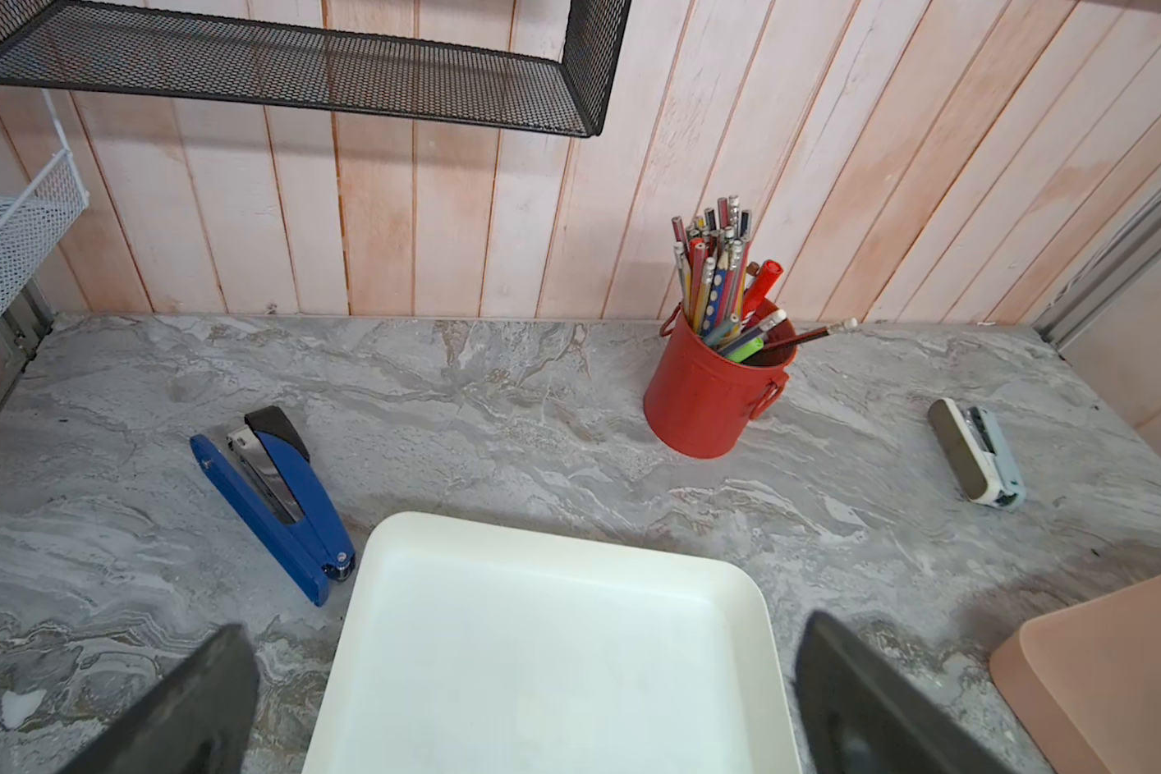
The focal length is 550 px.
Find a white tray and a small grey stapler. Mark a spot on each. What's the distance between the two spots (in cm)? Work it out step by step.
White tray: at (548, 669), depth ≈ 35.2 cm
Small grey stapler: at (969, 432), depth ≈ 51.3 cm
Gap in the image plane ≈ 41.4 cm
Depth gap = 51.3 - 35.2 = 16.1 cm
Distance = √(gap in the image plane² + depth gap²) = √(41.4² + 16.1²) = 44.4 cm
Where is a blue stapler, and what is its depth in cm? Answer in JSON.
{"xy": [273, 491], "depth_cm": 38.7}
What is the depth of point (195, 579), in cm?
36.3
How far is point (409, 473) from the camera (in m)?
0.436
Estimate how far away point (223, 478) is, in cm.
38.6
